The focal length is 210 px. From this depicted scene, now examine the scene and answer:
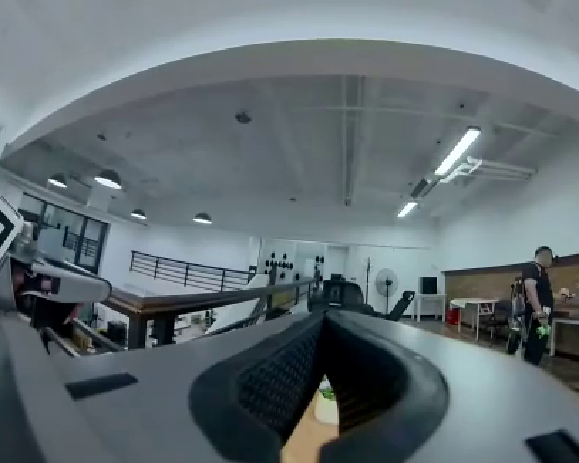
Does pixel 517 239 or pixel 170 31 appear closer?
pixel 170 31

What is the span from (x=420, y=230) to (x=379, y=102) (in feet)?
12.595

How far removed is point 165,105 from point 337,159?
10.483 ft

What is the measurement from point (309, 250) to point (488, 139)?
180.61 inches

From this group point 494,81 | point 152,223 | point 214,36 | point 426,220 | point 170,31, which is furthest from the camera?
point 152,223

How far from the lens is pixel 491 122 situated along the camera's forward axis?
175.6 cm

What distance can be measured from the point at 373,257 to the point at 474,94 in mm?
4196

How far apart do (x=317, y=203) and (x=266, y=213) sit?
4.584 feet

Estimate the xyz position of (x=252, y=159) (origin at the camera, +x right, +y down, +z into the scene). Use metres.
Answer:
(-0.806, -1.488, 4.407)

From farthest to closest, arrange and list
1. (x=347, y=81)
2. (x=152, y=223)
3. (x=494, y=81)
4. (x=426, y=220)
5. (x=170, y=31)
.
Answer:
(x=152, y=223)
(x=426, y=220)
(x=347, y=81)
(x=170, y=31)
(x=494, y=81)

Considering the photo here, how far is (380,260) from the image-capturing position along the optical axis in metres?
5.129

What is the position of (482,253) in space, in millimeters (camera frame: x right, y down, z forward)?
(3791, 549, 3260)

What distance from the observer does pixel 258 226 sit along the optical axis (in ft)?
19.026

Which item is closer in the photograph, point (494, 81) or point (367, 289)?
point (494, 81)

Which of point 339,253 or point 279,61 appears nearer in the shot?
point 279,61

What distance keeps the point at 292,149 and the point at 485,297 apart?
4848 millimetres

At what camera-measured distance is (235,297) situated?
54.84 inches

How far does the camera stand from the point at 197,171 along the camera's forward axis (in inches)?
204.82

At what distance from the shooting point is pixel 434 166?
3.371 meters

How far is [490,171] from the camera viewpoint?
221.1 cm

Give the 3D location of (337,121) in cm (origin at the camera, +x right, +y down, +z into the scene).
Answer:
(69.6, -167.5, 294.9)

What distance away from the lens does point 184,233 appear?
6.063 m

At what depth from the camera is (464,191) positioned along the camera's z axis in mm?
3600
